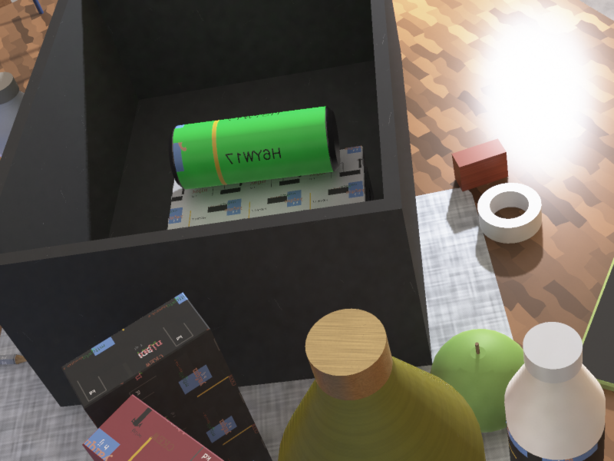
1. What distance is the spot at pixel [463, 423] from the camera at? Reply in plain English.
Its depth is about 375 millimetres.
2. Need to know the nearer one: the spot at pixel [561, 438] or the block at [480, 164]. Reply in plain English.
The spot at pixel [561, 438] is nearer the lens.
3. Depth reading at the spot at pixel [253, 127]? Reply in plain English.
Roughly 730 millimetres.
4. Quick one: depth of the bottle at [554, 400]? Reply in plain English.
484 millimetres, roughly.
